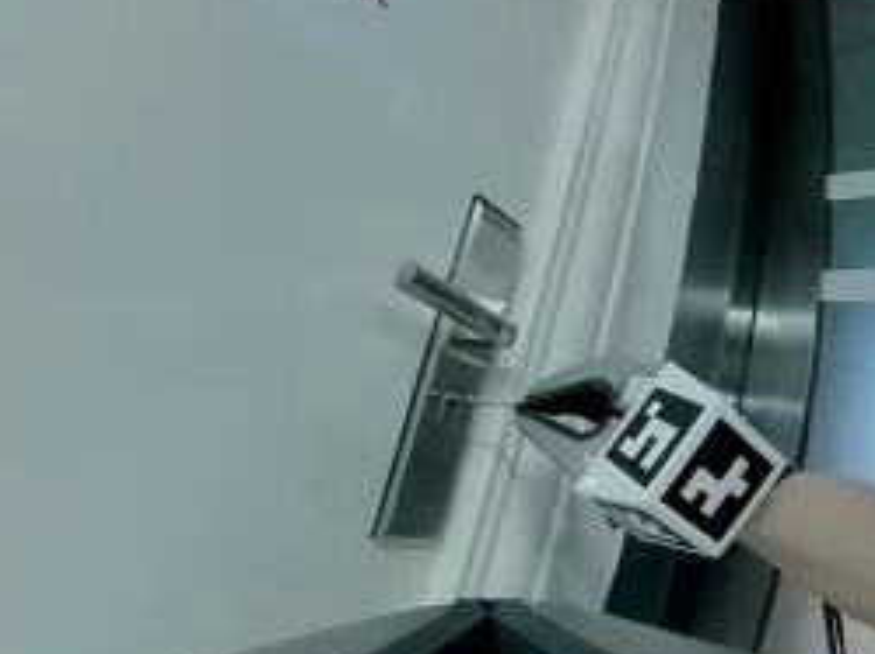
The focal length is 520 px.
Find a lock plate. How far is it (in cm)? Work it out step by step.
Location: (439, 417)
Endpoints: (429, 539), (469, 202)
Span in pixels = √((469 - 429)² + (539 - 202)²) = 339 px
Real span ≈ 31.7 cm
Depth = focal length × real span / span in pixels = 520 × 31.7 / 339 = 48.6 cm
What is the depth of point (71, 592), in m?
0.267
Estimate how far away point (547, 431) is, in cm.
37.1
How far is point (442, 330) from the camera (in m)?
0.465
